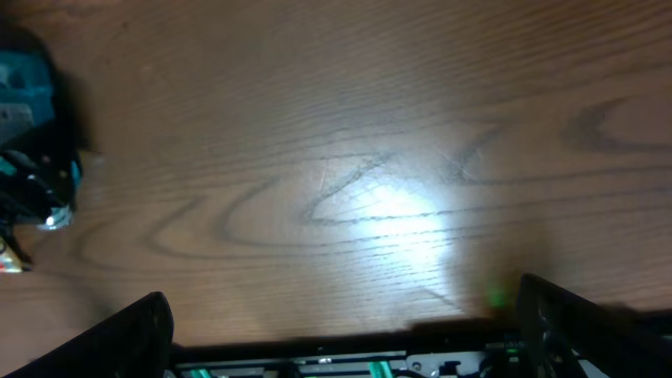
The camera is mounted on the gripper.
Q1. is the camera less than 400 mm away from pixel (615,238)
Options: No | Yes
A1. Yes

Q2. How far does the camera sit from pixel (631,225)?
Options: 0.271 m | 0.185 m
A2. 0.271 m

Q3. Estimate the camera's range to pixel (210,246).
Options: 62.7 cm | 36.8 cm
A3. 36.8 cm

